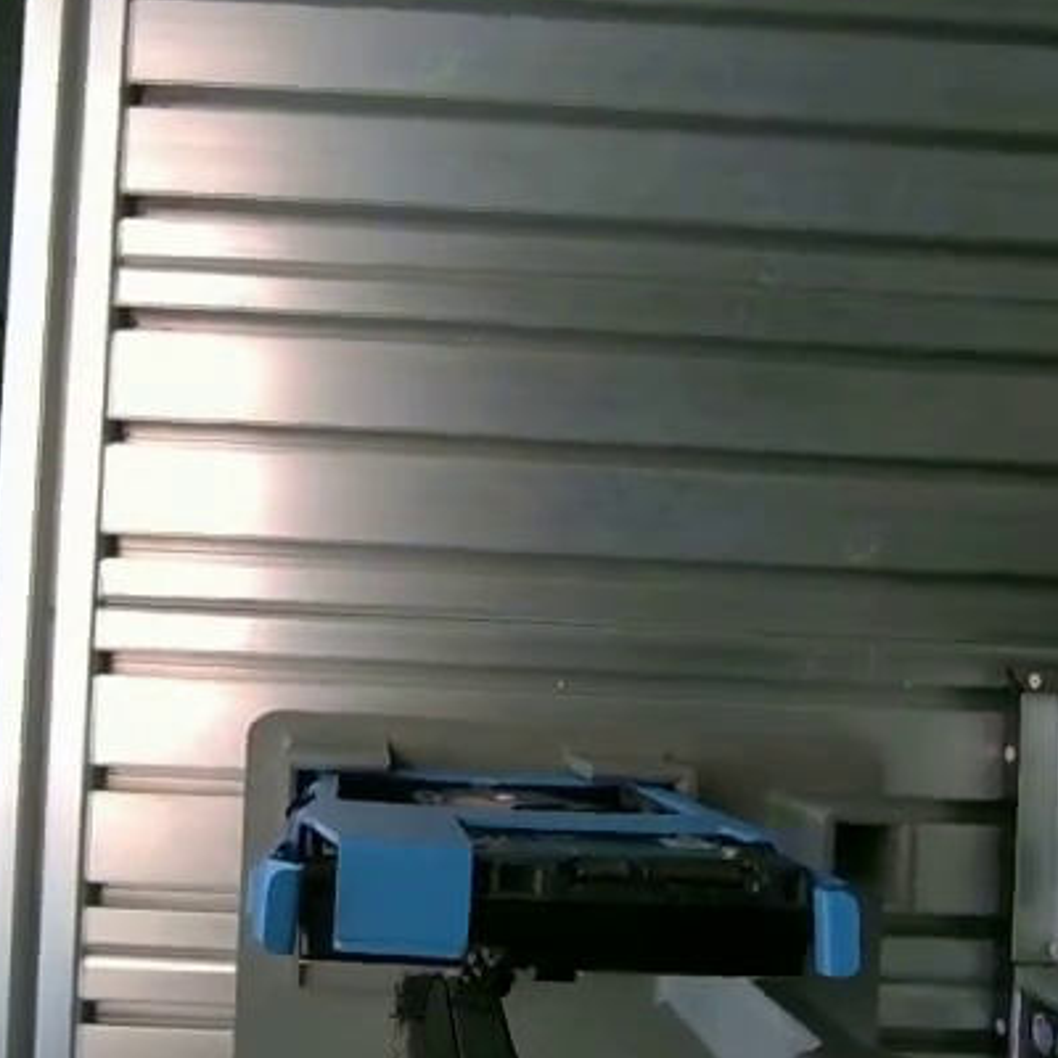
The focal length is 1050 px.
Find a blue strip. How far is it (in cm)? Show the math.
Location: (834, 900)
Opposite edges: (835, 878), (839, 976)
Size in pixels = √((839 - 835)² + (976 - 878)²) = 98 px
Actual size ≈ 1.8 cm
Depth = focal length · actual size / size in pixels = 1050 · 1.8 / 98 = 19.3 cm
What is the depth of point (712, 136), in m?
0.365
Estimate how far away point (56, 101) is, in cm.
35.9
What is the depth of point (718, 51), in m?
0.365
